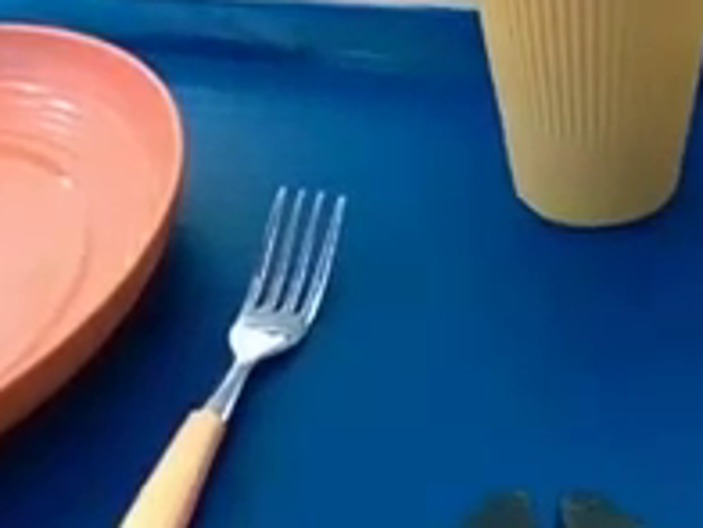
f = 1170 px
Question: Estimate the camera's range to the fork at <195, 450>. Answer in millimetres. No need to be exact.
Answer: 325 millimeters, roughly.

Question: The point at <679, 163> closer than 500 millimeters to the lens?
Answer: yes

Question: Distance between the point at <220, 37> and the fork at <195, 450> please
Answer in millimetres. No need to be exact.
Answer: roughly 246 millimeters

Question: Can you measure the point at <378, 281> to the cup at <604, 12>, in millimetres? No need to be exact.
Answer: Roughly 113 millimeters.

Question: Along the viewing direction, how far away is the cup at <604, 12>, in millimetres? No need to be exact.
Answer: That's 330 millimeters.

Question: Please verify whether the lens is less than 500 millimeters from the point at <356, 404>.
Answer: yes

